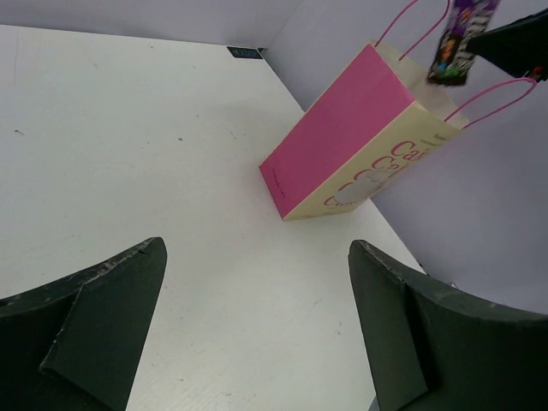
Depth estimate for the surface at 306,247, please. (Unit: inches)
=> 22.1 inches
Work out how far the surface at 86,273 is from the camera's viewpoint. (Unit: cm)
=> 10.0 centimetres
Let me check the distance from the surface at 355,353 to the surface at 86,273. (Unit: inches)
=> 19.2 inches
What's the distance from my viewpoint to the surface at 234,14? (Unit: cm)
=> 69.3 centimetres
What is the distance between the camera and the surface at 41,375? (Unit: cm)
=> 7.1 centimetres
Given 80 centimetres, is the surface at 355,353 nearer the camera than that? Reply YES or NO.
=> YES
